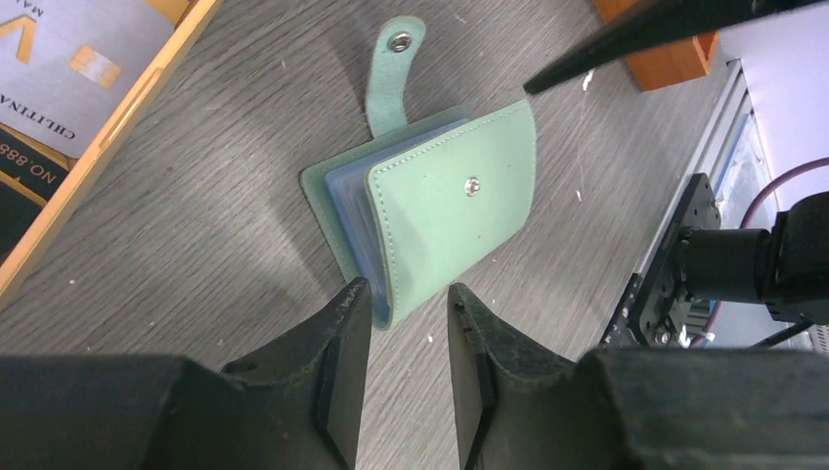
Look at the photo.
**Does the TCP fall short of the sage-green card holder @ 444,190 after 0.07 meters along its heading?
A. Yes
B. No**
B

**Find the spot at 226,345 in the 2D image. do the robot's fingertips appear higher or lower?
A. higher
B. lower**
A

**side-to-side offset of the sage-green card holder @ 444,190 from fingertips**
Right by 0.6 inches

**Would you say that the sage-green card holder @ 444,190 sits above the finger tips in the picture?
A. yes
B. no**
A

